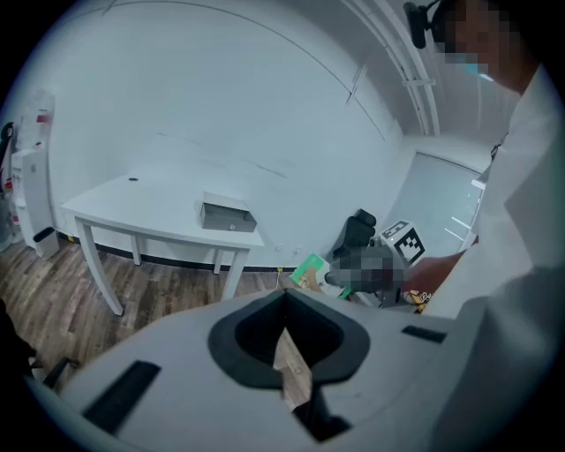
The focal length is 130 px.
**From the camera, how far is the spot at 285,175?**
1069 mm

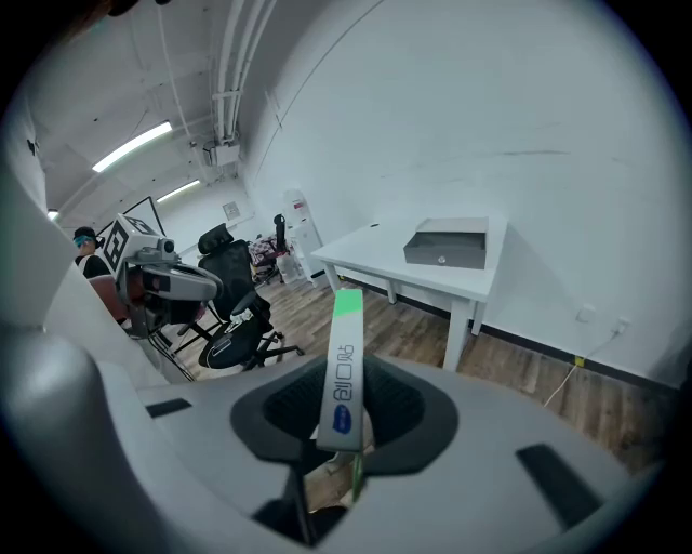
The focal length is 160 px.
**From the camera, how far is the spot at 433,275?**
410 mm

